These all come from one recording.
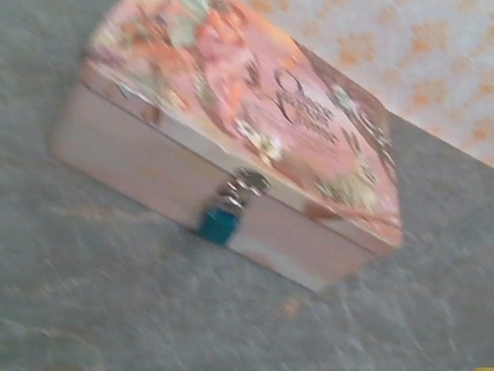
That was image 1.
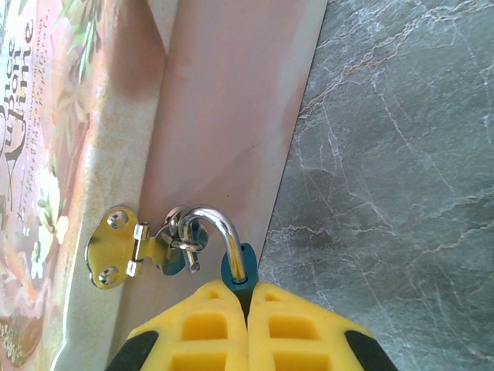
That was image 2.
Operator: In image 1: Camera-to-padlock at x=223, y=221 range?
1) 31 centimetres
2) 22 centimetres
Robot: 1
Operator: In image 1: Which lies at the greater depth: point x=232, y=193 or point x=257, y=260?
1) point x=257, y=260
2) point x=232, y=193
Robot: 1
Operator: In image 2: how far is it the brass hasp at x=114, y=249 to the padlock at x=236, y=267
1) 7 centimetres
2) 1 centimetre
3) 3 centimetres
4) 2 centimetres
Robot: 3
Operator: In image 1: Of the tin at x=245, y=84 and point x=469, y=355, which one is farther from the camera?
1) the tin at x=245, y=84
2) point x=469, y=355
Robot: 2
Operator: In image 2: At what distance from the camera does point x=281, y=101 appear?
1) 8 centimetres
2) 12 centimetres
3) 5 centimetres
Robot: 2
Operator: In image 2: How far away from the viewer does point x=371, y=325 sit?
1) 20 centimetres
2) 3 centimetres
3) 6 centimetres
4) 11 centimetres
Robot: 4
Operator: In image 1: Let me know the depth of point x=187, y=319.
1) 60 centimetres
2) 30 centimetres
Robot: 2
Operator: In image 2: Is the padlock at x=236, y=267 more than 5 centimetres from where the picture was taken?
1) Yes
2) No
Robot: 1
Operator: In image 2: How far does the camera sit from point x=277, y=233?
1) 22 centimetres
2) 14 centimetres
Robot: 2
